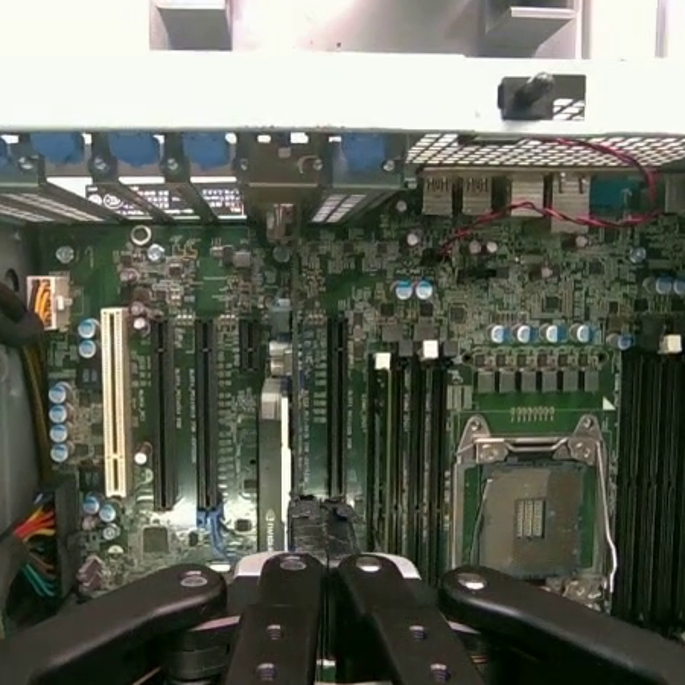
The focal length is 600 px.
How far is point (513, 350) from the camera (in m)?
0.286
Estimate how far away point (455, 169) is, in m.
0.248
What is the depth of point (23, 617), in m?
0.240
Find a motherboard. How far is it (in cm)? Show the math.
Pixel: (408, 366)
Edges: (50, 385), (622, 399)
Size in the image = √((622 − 50)² + (399 − 385)²) = 572 px
Actual size ≈ 27.5 cm
Distance = focal length × actual size / size in the image = 600 × 27.5 / 572 = 28.8 cm
